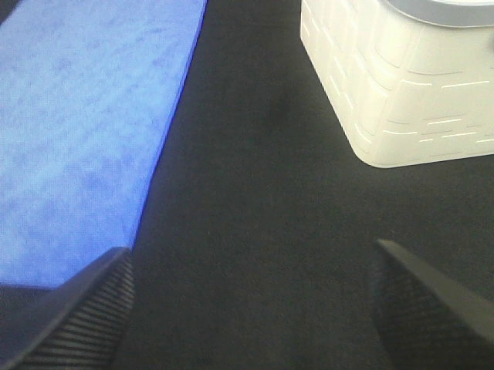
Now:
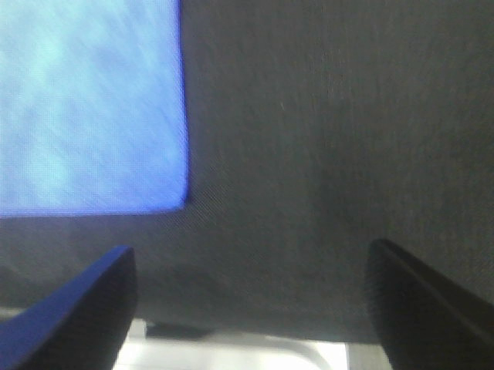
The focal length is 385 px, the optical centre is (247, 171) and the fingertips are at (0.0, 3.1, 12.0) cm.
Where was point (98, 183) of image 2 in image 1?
[47, 263]
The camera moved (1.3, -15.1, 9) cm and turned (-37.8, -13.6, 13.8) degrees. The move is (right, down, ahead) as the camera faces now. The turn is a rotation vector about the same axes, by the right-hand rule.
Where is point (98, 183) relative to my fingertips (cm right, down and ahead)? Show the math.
In image 1: (47, 263)
Lens distortion: small
With the camera's turn undone = (47, 263) rotated by (37.8, 13.6, -13.8) degrees = (145, 36)
Parallax in y = 36 - 183 = -147 px
Pixels from centre = 36 - 171 = -135 px
Depth = (focal length · move down - pixels from centre · move ahead) / parallax = (385 · (-15.1) - (-135) · 9) / (-147) = (-5813.5 - (-1215)) / (-147) = -4598.5 / (-147) = 31.3 cm
Right of the camera = (x - centre x) · depth / focal length = (98 - 247) · 31.3 / 385 = -12.1 cm
Down from the camera = (y - centre y) · depth / focal length = (183 - 171) · 31.3 / 385 = 1.0 cm
From the fingertips = (right, down, depth) - fingertips = (-12.1, 1.0, 31.3) - (0.0, 3.1, 12.0) = (-12.1, -2.1, 19.3) cm
Is that point where the fingertips would close? no
